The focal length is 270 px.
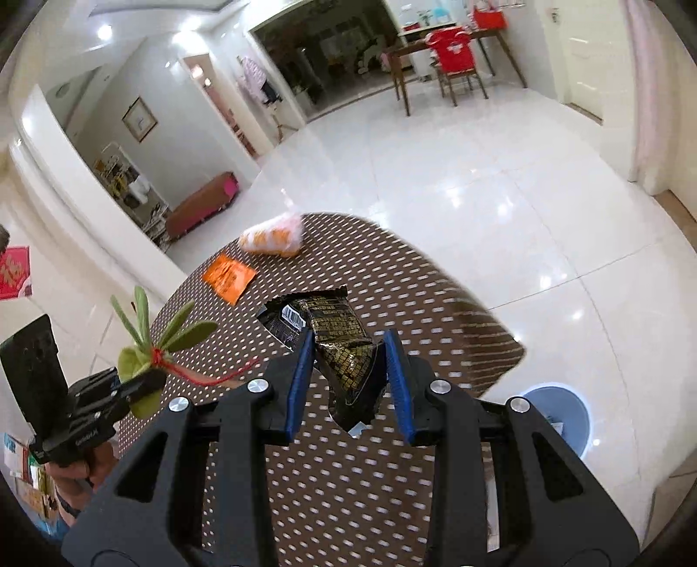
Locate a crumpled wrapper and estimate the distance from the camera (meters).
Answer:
(335, 344), 0.114 meters

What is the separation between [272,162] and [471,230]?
2937mm

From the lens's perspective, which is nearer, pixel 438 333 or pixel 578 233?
pixel 438 333

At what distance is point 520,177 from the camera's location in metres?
1.232

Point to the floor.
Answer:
(479, 183)

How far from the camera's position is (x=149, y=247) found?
1.489m

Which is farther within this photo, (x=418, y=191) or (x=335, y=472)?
(x=418, y=191)

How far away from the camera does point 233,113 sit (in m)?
3.264

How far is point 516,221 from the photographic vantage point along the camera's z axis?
1.077 metres

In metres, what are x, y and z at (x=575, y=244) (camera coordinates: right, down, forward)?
(0.979, -0.112, 0.852)

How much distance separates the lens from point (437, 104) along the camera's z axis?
2.390m

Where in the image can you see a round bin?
(562,418)

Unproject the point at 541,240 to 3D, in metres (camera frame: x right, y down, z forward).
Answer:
(0.841, -0.128, 0.955)

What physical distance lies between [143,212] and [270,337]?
3.990 metres

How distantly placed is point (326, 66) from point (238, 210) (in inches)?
140.39

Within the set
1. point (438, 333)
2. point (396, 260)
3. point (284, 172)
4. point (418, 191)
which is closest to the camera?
point (438, 333)

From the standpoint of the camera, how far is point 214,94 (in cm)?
292.5

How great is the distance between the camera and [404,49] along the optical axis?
1975 millimetres

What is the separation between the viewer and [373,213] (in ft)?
5.209
